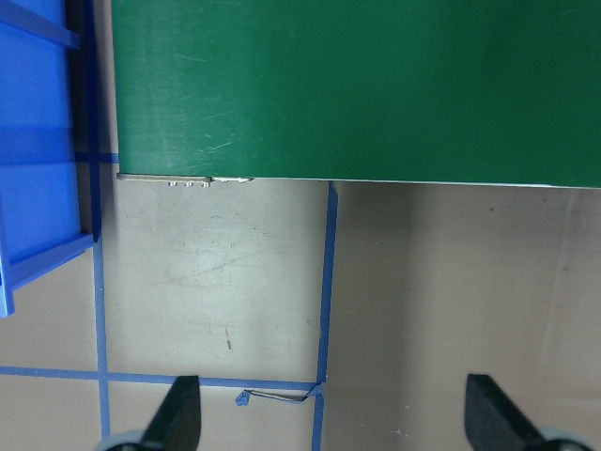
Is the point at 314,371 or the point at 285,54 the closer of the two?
the point at 285,54

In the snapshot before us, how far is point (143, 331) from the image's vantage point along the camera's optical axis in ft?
1.543

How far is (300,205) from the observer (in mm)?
442

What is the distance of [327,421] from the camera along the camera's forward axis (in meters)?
0.489

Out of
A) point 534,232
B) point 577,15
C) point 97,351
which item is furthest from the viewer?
point 97,351

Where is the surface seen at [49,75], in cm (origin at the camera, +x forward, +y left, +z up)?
(38.0, 22.2, 13.3)

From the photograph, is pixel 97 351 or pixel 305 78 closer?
pixel 305 78

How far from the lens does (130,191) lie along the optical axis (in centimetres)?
44.1

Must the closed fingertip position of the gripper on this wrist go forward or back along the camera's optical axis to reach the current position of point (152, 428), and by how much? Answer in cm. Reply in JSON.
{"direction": "back", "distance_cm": 4.9}

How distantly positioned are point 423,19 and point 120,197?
32.6 cm

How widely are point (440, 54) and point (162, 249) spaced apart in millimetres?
319

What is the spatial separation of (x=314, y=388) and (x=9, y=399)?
34.3cm

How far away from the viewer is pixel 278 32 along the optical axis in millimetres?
345

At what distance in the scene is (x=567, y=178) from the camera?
36.4cm

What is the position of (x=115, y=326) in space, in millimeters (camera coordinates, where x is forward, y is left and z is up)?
(470, 202, -107)

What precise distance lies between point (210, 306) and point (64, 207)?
17.3cm

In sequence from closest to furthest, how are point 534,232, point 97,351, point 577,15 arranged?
point 577,15, point 534,232, point 97,351

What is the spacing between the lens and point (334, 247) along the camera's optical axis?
45.0 cm

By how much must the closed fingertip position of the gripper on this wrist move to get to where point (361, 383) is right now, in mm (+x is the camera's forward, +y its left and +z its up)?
(320, -52, -115)

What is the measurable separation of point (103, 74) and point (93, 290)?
0.724ft

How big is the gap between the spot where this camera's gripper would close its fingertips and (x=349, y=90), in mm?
256

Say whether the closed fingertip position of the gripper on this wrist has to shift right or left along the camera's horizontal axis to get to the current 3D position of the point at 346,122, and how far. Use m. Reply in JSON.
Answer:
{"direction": "right", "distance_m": 0.024}

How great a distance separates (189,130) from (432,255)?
0.881ft

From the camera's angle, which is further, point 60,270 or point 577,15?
point 60,270

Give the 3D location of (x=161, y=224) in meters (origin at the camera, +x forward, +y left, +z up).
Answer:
(0.447, 0.146, 0.003)

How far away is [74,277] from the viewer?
45.9cm

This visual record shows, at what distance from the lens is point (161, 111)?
35.7 cm
